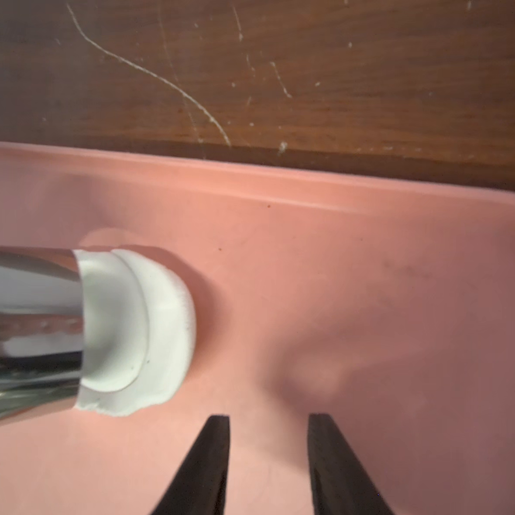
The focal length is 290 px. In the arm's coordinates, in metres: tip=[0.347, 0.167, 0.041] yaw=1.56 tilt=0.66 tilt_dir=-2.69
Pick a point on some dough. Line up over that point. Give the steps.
Dough: pixel (167, 326)
Spot straight below the gripper: (272, 412)
Error right in the picture ≈ -0.041 m
Error up in the picture ≈ 0.030 m
Picture right, in the arm's axes = (cos(yaw), sin(yaw)) = (cos(1.56), sin(1.56)) = (0.011, 1.000)
Picture up, in the arm's axes = (-sin(yaw), cos(yaw)) = (-1.000, 0.011)
Move = error right * picture right + error up * picture up = -0.041 * (0.011, 1.000) + 0.030 * (-1.000, 0.011) = (-0.030, -0.041) m
Target = tip + move = (0.347, 0.167) + (-0.030, -0.041) = (0.317, 0.126) m
Length of the move = sqrt((-0.030)^2 + (-0.041)^2) = 0.051 m
Lined up before moving (within 0.02 m)? 0.051 >= 0.02, so no
